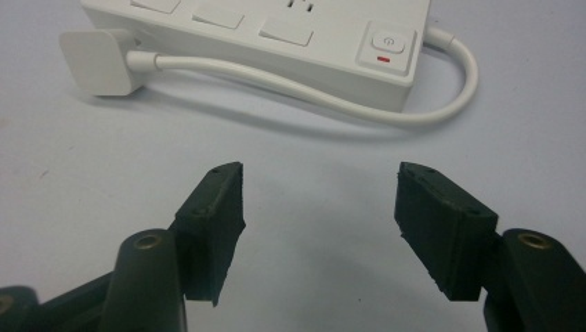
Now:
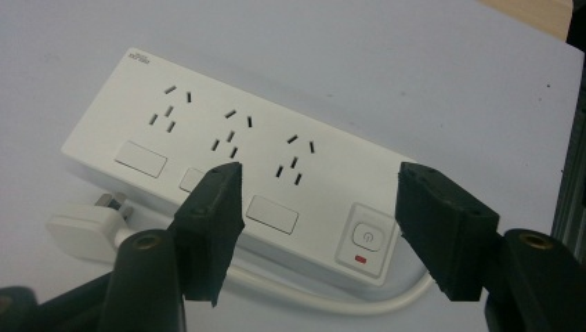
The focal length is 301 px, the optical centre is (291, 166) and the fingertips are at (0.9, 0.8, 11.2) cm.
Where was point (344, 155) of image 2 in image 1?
out of view
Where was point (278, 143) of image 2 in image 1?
out of view
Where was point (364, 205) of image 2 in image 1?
[380, 21]
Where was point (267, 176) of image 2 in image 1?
[279, 6]
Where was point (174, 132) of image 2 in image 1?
out of view
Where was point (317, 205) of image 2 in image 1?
[331, 24]
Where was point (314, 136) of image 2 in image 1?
out of view
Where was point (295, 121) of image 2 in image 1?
out of view
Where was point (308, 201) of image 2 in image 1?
[322, 22]
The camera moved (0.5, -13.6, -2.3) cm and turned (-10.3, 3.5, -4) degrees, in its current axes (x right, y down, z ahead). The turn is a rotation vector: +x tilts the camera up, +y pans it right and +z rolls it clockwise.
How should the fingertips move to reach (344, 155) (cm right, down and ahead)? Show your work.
Match in image 1: out of view, so can't triangulate
Depth ≈ 19.3 cm
Right of the camera = (x - centre x) * depth / focal length = (344 - 291) * 19.3 / 301 = 3.4 cm
Down from the camera = (y - centre y) * depth / focal length = (155 - 166) * 19.3 / 301 = -0.7 cm
Offset = (right, down, depth) - fingertips = (3.4, -0.7, 19.3) - (0.9, 0.8, 11.2) = (2.5, -1.5, 8.1) cm
Between the fingers? no
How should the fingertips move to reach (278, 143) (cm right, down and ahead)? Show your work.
Match in image 1: out of view, so can't triangulate
Depth ≈ 19.2 cm
Right of the camera = (x - centre x) * depth / focal length = (278 - 291) * 19.2 / 301 = -0.8 cm
Down from the camera = (y - centre y) * depth / focal length = (143 - 166) * 19.2 / 301 = -1.5 cm
Offset = (right, down, depth) - fingertips = (-0.8, -1.5, 19.2) - (0.9, 0.8, 11.2) = (-1.7, -2.3, 8.0) cm
Between the fingers? no
